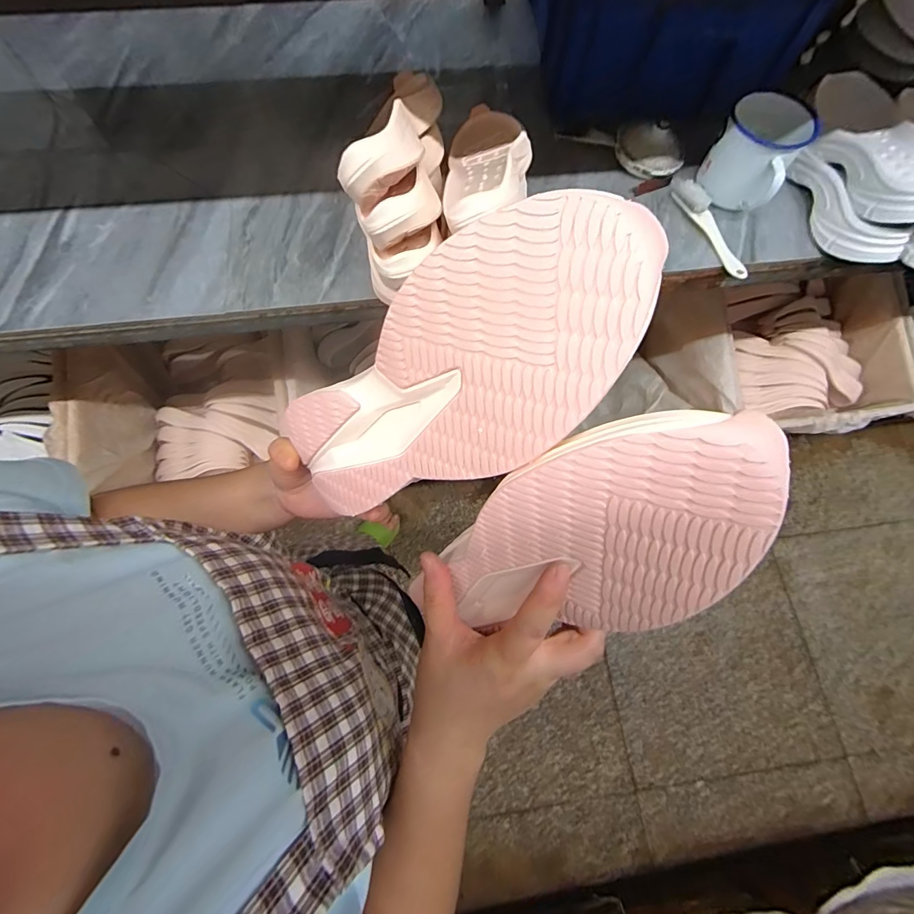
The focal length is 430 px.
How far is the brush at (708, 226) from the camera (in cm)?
58.4
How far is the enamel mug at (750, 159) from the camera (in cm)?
57.3
